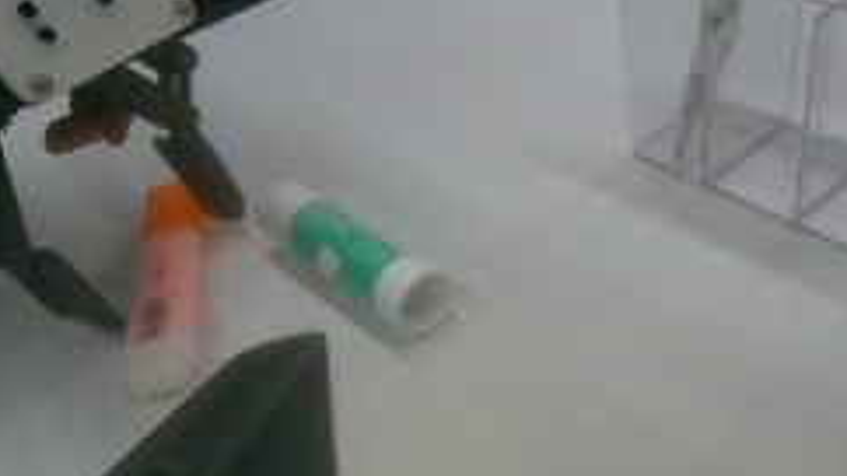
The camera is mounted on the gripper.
* **width across the glue stick at column 358, row 260 (cm):** 2.0
* **range the organizer at column 831, row 22 to the glue stick at column 358, row 260 (cm):** 16.9
* **which farther the glue stick at column 358, row 260 vs the organizer:** glue stick
